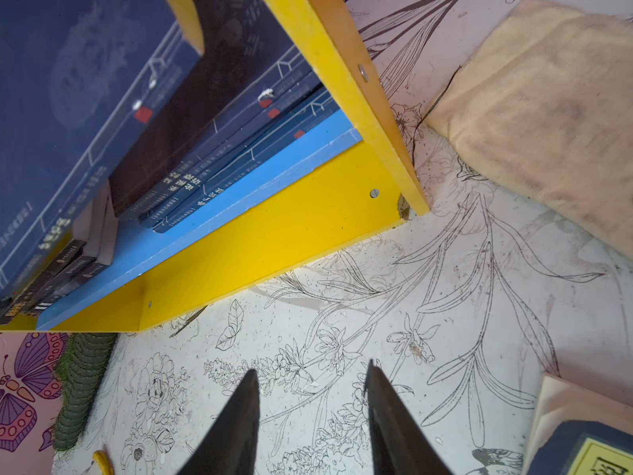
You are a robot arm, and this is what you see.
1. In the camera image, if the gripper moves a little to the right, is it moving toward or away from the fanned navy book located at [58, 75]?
away from
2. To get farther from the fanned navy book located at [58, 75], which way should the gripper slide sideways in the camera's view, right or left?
right
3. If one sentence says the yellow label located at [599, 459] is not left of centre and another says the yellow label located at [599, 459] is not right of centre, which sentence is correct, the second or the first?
the first
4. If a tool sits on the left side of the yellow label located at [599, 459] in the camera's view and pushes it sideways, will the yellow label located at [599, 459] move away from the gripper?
yes
